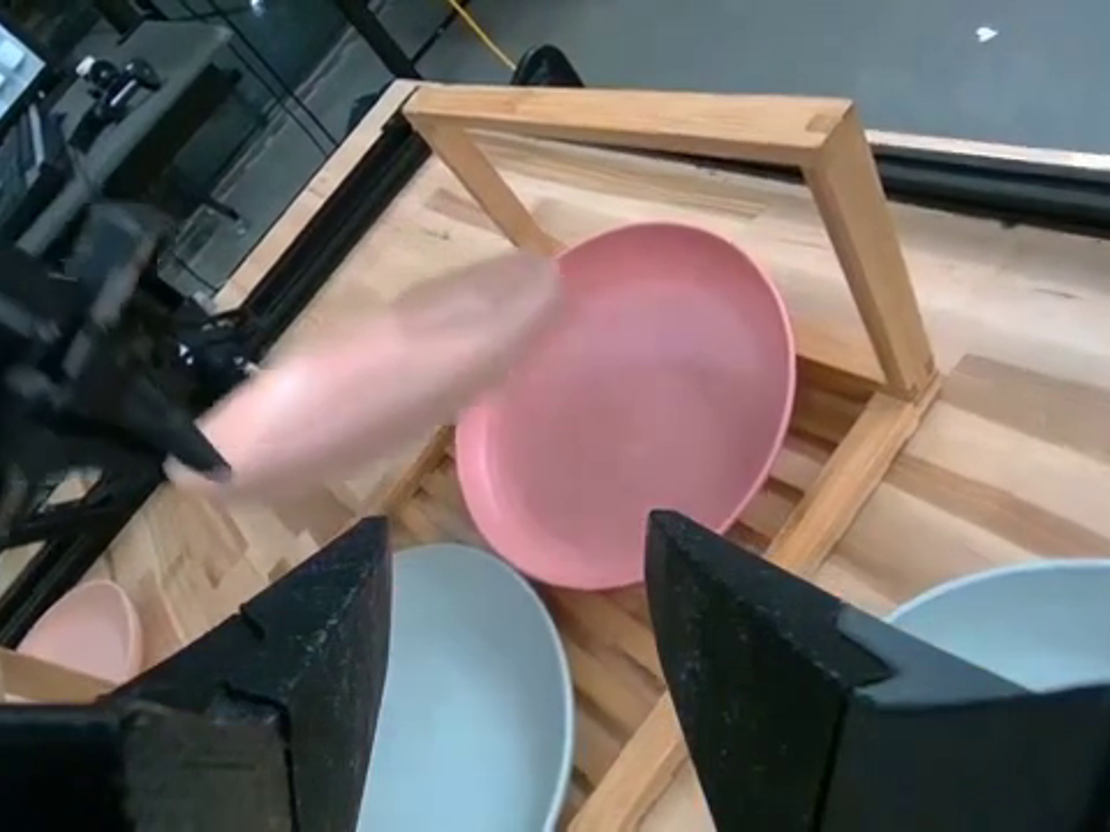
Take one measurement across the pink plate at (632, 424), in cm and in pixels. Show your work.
True size ≈ 18.4 cm
Opposite edges: (532, 577), (738, 247)
Apparent size = √((738 - 532)² + (577 - 247)²) = 389 px
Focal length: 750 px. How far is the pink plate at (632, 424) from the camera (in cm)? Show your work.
Distance from the camera = focal length · true size / apparent size = 750 · 18.4 / 389 = 35.5 cm
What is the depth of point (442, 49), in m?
2.845
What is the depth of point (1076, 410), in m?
0.293
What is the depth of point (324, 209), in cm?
78.2
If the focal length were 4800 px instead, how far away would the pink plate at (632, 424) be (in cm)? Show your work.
Distance from the camera = focal length · true size / apparent size = 4800 · 18.4 / 389 = 227.0 cm
